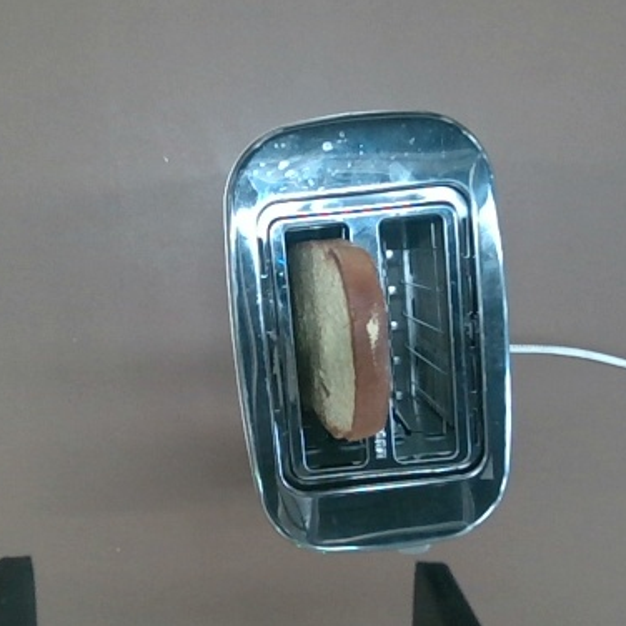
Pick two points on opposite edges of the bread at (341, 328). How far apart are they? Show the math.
Physical size ≈ 10.6 cm
Opposite edges: (333, 238), (351, 440)
Size in pixels = √((351 - 333)² + (440 - 238)²) = 203 px
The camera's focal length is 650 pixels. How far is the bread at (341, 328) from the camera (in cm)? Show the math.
Distance = focal length · physical size / size in pixels = 650 · 10.6 / 203 = 33.9 cm
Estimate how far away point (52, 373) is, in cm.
54.9
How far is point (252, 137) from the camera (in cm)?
52.2
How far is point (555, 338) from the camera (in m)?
0.545
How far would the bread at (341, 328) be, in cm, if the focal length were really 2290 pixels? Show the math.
Distance = focal length · physical size / size in pixels = 2290 · 10.6 / 203 = 119.6 cm
